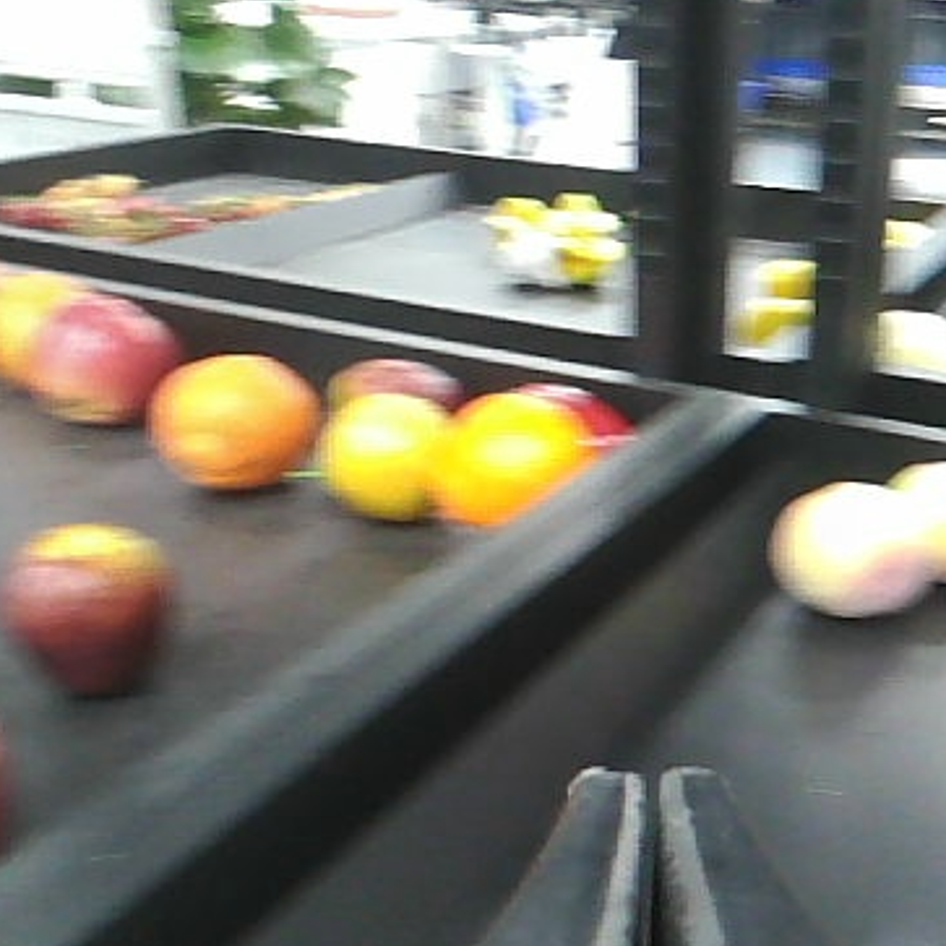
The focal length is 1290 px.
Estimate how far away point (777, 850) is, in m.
0.550
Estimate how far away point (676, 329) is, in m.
0.925
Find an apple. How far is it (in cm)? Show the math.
Pixel: (84, 587)
Endpoints: (86, 525), (86, 694)
Apparent span = 694 - 525 = 169 px
Real span ≈ 8.2 cm
Depth = focal length · real span / apparent span = 1290 · 8.2 / 169 = 62.6 cm
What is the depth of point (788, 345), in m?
1.017
